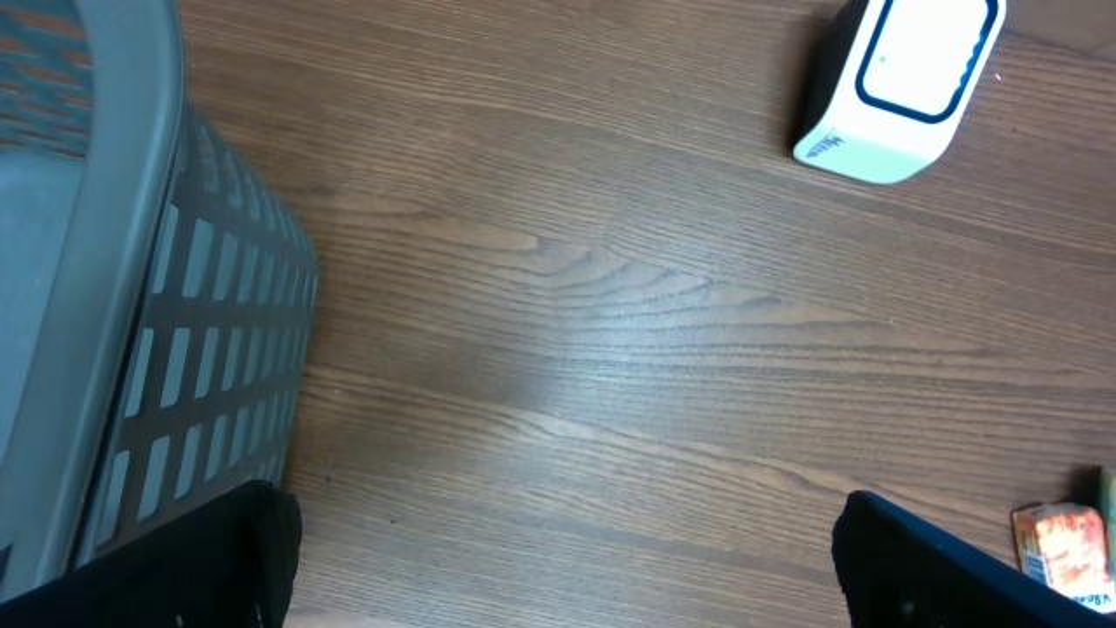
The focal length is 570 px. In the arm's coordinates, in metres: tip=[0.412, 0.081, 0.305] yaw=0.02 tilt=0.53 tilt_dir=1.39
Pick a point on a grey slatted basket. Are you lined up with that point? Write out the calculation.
Grey slatted basket: at (164, 403)
Where the gripper would land: (508, 388)
Error right in the image ≈ -0.115 m
Error up in the image ≈ 0.009 m (measured parallel to the ground, though from here the point appears below the landing spot)
Image right, in the arm's axes = (cos(yaw), sin(yaw)) = (cos(0.02), sin(0.02)) = (1.000, 0.020)
Image up, in the arm's axes = (-sin(yaw), cos(yaw)) = (-0.020, 1.000)
Move = error right * image right + error up * image up = -0.115 * (1.000, 0.020) + 0.009 * (-0.020, 1.000) = (-0.115, 0.007) m
New position = tip + move = (0.412, 0.081) + (-0.115, 0.007) = (0.297, 0.088) m
Distance to move = sqrt((-0.115)^2 + 0.007^2) = 0.115 m
Lined up (within 0.02 m)? 0.115 >= 0.02, so no
